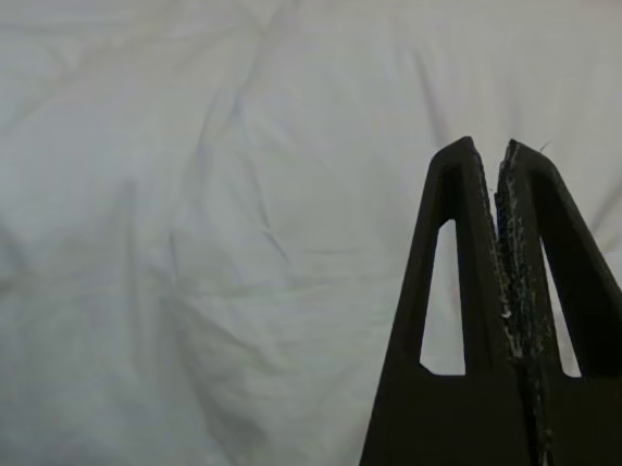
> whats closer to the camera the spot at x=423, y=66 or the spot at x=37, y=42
the spot at x=423, y=66
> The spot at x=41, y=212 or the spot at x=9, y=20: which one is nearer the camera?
the spot at x=41, y=212
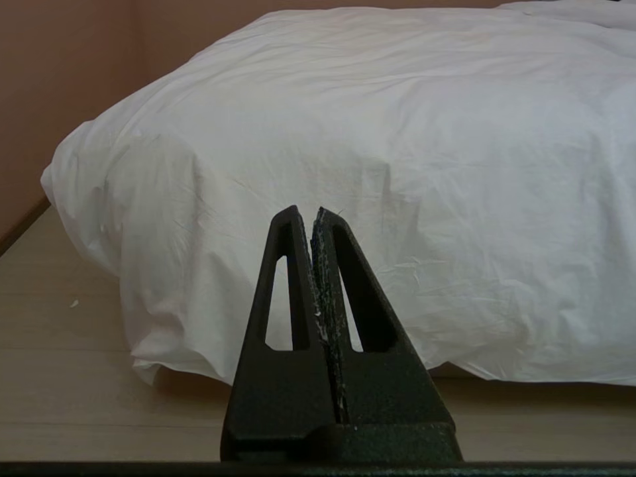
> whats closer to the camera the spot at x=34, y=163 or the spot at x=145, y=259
the spot at x=145, y=259
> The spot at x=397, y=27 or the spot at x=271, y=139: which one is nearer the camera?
the spot at x=271, y=139
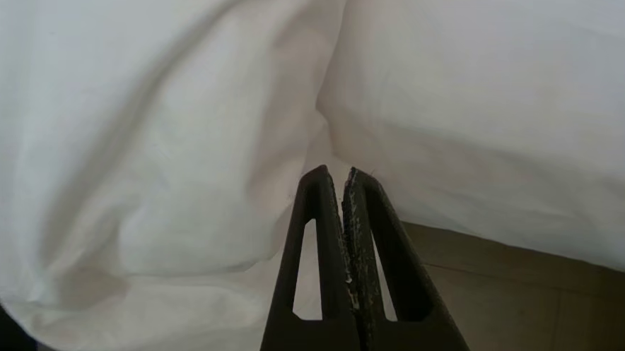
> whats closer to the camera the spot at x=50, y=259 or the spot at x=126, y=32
the spot at x=126, y=32
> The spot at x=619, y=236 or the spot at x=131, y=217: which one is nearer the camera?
the spot at x=131, y=217
